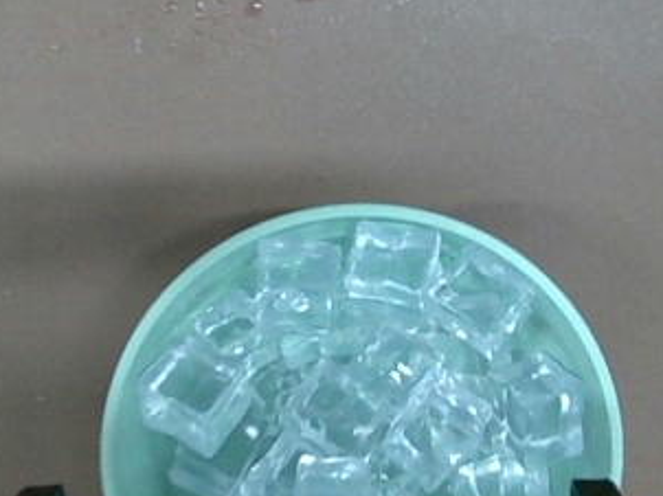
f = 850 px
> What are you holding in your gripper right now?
Nothing that can be seen.
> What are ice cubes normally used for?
Chilling drinks.
> Checking: how far is the point at x=102, y=282 from the point at x=216, y=141, in millimeters?
57
> Tell me the distance between the camera and the ice seen at x=358, y=418. (in millimeters)
242
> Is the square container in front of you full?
The container is round, not square, and it holds many clear cubes.
> Give me the direct distance from the point at x=554, y=264 to the ice seen at x=358, y=418. (in millimeters)
80
> is the camera less than 100 mm away from the point at x=405, y=119
No
